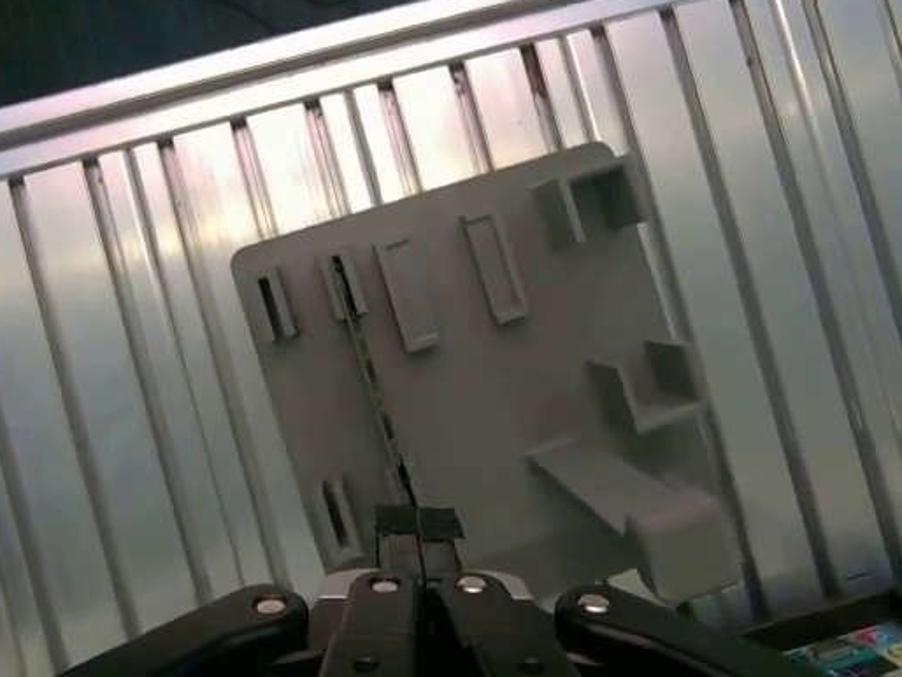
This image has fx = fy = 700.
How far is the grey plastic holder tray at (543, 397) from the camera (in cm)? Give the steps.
Real span ≈ 20.1 cm
Edge pixels: (297, 475), (694, 353)
Span in the image = √((694 − 297)² + (475 − 353)²) = 415 px
Depth = focal length × real span ÷ span in the image = 700 × 20.1 ÷ 415 = 33.9 cm
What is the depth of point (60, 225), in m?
0.36
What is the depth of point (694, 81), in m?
0.37
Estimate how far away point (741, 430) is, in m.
0.36
